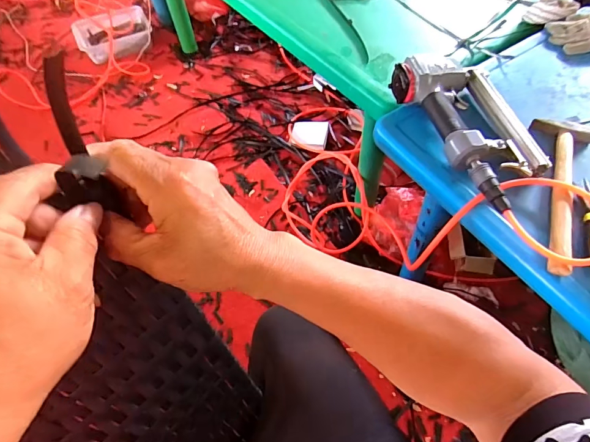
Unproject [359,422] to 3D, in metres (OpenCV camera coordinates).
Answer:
(0.075, 0.233, 0.414)

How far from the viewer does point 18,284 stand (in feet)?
0.502

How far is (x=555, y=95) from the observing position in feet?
2.036

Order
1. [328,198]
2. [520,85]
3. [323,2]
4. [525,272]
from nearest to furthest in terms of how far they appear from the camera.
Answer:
[525,272] < [520,85] < [323,2] < [328,198]

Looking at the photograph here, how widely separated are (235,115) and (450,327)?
129.8cm

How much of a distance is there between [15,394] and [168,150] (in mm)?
1260

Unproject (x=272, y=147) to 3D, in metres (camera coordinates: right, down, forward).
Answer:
(-0.072, -0.246, 1.295)

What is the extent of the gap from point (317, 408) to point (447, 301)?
0.263m

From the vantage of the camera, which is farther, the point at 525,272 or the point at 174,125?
the point at 174,125

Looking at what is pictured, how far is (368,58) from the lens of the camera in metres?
0.718

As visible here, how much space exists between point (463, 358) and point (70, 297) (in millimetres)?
215

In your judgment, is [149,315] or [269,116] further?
[269,116]

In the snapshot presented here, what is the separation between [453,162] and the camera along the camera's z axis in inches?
20.39

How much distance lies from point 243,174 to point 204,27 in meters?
0.906

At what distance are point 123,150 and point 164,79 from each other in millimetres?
1484

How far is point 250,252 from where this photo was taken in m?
0.223

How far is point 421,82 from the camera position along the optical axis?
582 mm

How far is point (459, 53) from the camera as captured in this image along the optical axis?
0.720 meters

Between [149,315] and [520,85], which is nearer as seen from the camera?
[149,315]

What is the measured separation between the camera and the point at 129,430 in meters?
0.322

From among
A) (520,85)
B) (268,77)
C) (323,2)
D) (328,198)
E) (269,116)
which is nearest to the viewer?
(520,85)

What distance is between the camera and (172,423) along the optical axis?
355 millimetres

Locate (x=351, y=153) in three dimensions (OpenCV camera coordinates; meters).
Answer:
(0.183, -0.213, 1.187)
